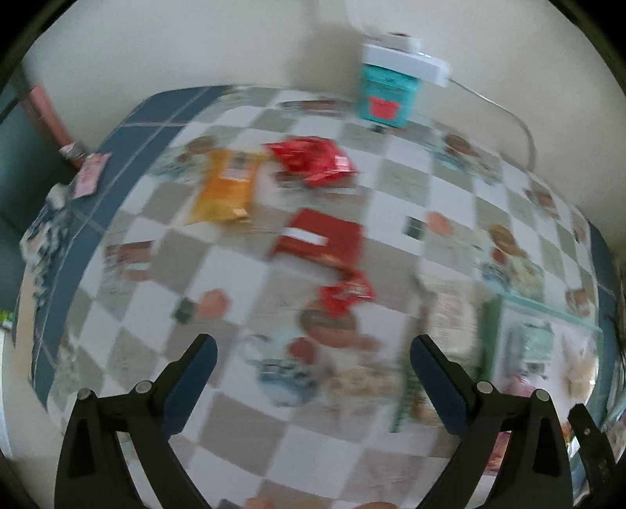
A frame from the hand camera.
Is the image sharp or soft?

Rather soft and slightly blurry

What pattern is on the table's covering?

It has grey and white checks with printed pictures of food and dishes.

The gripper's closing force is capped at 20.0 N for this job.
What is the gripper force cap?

20.0 N

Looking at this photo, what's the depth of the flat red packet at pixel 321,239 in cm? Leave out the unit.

19.6

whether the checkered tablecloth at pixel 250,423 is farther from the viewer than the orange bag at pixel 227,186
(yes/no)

No.

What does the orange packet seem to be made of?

It seems to be made of thin, shiny plastic film.

